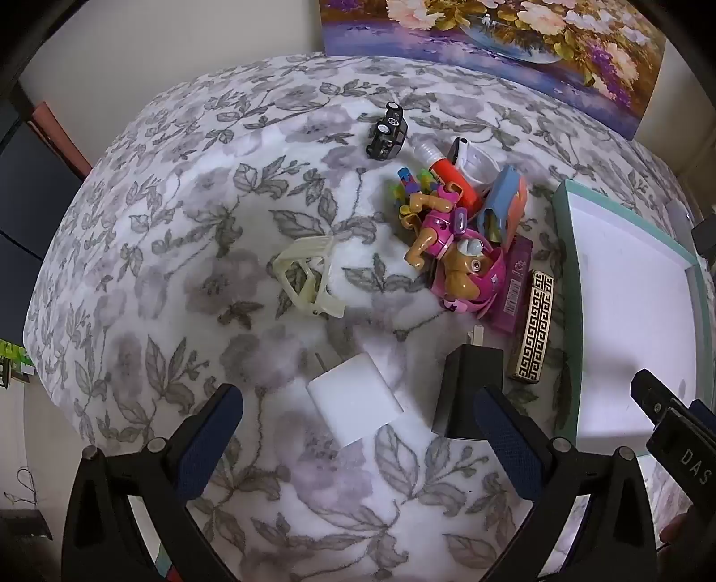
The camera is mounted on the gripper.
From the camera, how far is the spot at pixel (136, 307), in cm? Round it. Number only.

20

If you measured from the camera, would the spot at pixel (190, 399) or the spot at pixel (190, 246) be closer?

spot at pixel (190, 399)

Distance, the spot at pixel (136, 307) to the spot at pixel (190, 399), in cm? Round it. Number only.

12

